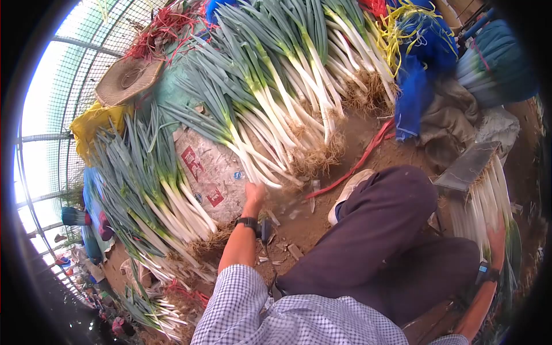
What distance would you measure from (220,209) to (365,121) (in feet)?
2.43

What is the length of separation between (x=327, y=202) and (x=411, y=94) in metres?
0.56

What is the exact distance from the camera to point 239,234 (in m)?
0.42

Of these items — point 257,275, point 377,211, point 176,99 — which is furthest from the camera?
point 176,99

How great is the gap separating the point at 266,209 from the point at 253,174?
17.0cm

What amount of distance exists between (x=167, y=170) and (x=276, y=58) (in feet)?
2.29

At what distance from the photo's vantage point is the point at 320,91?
0.56 meters

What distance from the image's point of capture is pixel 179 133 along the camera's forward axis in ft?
2.60

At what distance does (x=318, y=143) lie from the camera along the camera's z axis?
62.3cm

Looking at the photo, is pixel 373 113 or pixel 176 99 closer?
pixel 373 113

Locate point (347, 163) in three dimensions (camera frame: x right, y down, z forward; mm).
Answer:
(250, -58, 675)

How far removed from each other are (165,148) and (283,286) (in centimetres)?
82.9

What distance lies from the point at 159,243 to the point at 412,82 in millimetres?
1345

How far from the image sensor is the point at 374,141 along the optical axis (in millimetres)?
632

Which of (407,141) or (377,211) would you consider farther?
(407,141)

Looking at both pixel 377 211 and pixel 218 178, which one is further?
pixel 218 178

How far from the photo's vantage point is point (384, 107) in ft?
1.98

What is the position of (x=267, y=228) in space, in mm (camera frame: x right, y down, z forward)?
(-73, 218, 752)

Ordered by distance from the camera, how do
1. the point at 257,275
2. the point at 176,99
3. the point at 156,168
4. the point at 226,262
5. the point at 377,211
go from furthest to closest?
the point at 176,99 > the point at 156,168 > the point at 226,262 > the point at 257,275 > the point at 377,211

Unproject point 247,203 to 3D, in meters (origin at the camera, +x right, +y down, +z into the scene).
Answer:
(-0.112, 0.078, 0.532)

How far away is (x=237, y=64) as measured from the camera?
57.5 cm

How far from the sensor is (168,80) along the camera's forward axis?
2.543 feet

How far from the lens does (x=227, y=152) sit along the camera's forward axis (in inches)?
29.31
